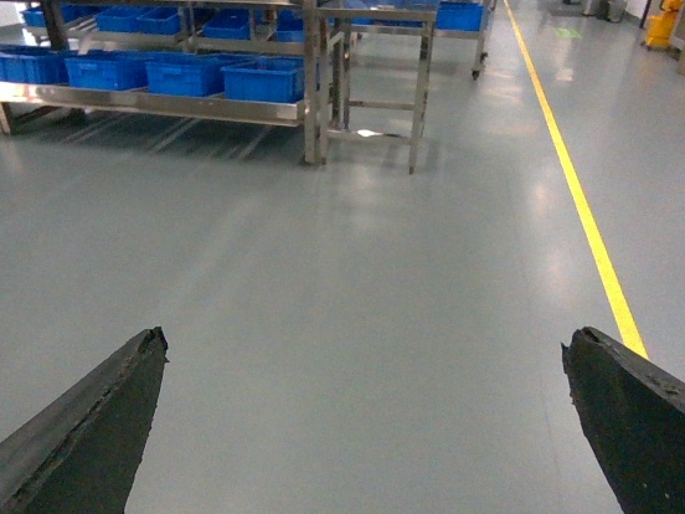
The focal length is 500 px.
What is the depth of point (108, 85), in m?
2.539
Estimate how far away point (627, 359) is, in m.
0.096
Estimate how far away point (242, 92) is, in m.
2.408
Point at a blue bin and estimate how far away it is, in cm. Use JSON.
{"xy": [263, 80], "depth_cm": 235.2}
